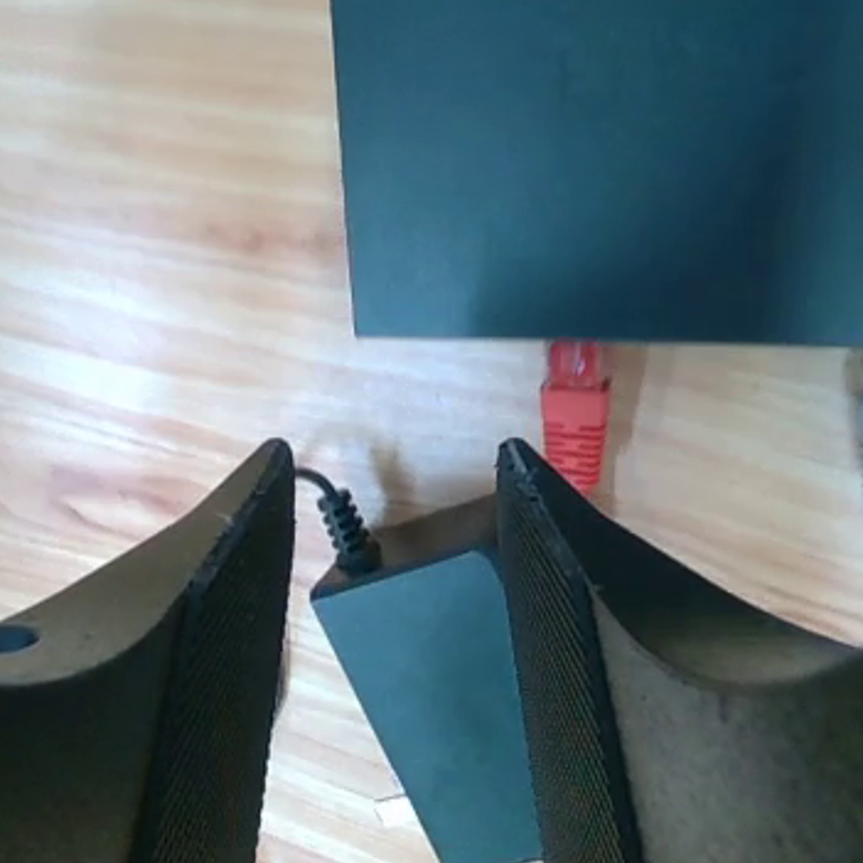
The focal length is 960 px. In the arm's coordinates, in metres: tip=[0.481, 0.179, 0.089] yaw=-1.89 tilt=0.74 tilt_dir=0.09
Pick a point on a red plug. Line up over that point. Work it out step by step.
Red plug: at (574, 399)
Where the gripper would land: (502, 367)
Error right in the image ~ 0.018 m
Error up in the image ~ -0.001 m
Image right, in the arm's axes = (cos(yaw), sin(yaw)) = (cos(-1.89), sin(-1.89)) = (-0.314, -0.949)
Image up, in the arm's axes = (-sin(yaw), cos(yaw)) = (0.949, -0.314)
Move = error right * image right + error up * image up = 0.018 * (-0.314, -0.949) + (-0.001) * (0.949, -0.314) = (-0.007, -0.017) m
Target = tip + move = (0.481, 0.179) + (-0.007, -0.017) = (0.474, 0.162) m
Distance to move = sqrt((-0.007)**2 + (-0.017)**2) = 0.018 m
Lined up to begin with (within 0.02 m)? 0.018 < 0.02, so yes
